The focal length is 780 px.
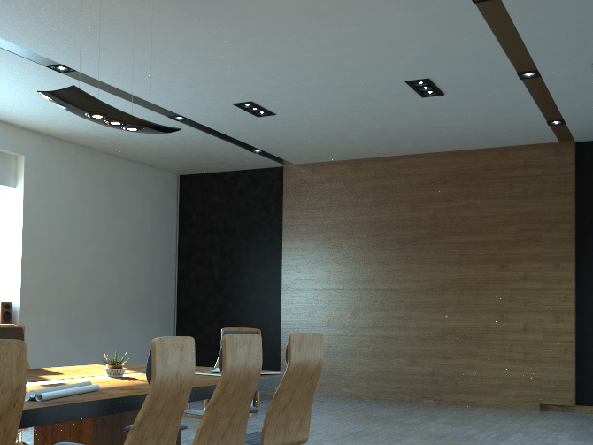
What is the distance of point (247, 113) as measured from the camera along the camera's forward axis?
973 centimetres

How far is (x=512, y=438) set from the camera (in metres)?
8.17

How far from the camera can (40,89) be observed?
8755 millimetres

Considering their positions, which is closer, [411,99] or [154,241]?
[411,99]

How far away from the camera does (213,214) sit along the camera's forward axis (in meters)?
13.5

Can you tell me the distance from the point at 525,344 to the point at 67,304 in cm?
650

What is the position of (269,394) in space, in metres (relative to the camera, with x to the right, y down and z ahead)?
(-0.43, 2.74, 12.36)

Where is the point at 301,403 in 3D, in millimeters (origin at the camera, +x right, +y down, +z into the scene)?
(32, 1162, 4960)

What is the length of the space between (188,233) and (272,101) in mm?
5017

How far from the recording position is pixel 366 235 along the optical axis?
39.9 feet

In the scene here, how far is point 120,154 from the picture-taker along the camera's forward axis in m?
12.2

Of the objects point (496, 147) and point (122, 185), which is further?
point (122, 185)

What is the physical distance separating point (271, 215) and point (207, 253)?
1.36 m

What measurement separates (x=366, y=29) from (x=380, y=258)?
5576 millimetres

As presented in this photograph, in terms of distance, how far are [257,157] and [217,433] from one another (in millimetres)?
8502

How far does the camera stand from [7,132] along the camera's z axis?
10254mm

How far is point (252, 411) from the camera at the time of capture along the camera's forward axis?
464 cm

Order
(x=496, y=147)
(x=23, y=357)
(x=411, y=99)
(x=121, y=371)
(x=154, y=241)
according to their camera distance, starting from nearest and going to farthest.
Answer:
(x=23, y=357)
(x=121, y=371)
(x=411, y=99)
(x=496, y=147)
(x=154, y=241)

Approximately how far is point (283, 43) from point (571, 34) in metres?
2.51

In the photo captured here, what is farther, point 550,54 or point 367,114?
point 367,114

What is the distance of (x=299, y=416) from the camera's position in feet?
16.3

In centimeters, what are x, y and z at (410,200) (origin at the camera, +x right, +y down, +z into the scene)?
(170, -32, 1194)

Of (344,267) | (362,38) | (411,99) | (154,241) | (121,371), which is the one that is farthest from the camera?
(154,241)
